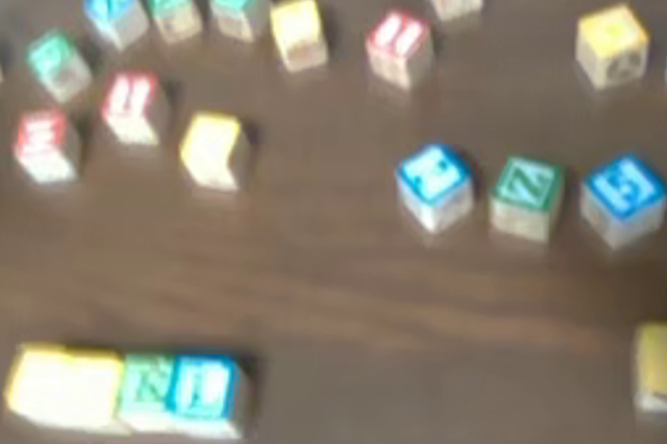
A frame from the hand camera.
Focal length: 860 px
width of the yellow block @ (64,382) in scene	0.038m
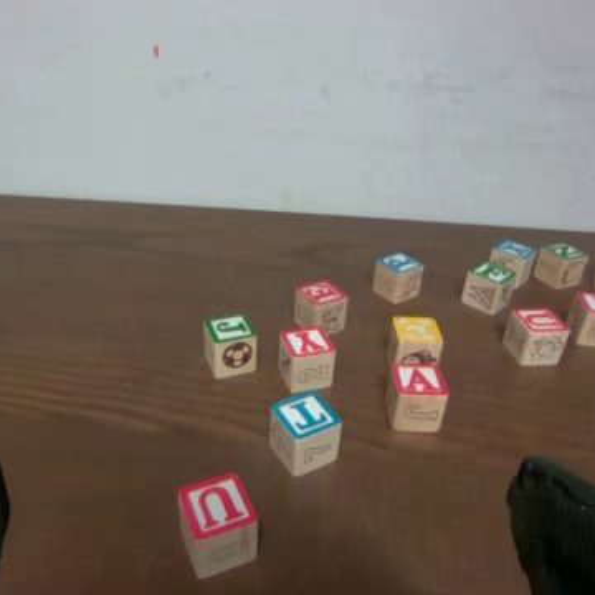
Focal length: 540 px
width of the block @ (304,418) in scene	0.042m
